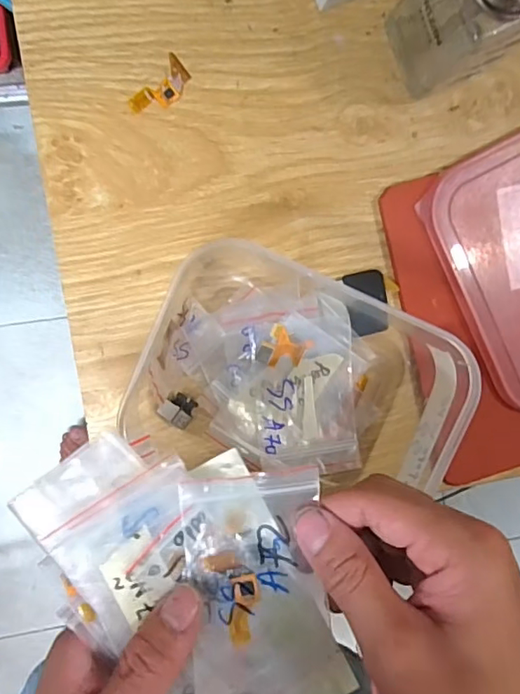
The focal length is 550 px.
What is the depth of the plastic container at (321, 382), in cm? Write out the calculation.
Opposite edges: (152, 331), (451, 464)
True size: about 18.8 cm
Size in pixels = sqrt((451 - 152)^2 + (464 - 331)^2) = 327 px
Depth = focal length * true size / size in pixels = 550 * 18.8 / 327 = 31.6 cm
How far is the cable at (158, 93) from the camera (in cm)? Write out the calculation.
Opposite edges: (178, 58), (131, 112)
True size: about 4.1 cm
Size in pixels = sqrt((178 - 131)^2 + (112 - 58)^2) = 72 px
Depth = focal length * true size / size in pixels = 550 * 4.1 / 72 = 31.3 cm
